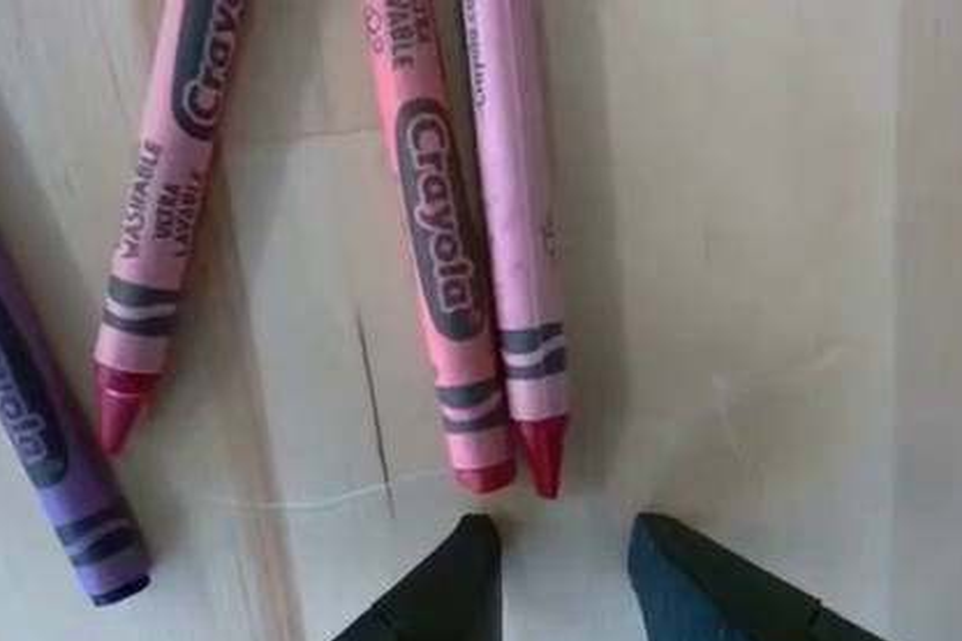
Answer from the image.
A puck slides from the red-pink crayon near (121, 369) horizontally toward the right border of the image. Will it go over the image's central vertical line?
yes
If the pink crayon near (454, 299) stays put and the red-pink crayon near (121, 369) is nudged sideways toward it, is the red-pink crayon near (121, 369) nudged right or left?
right
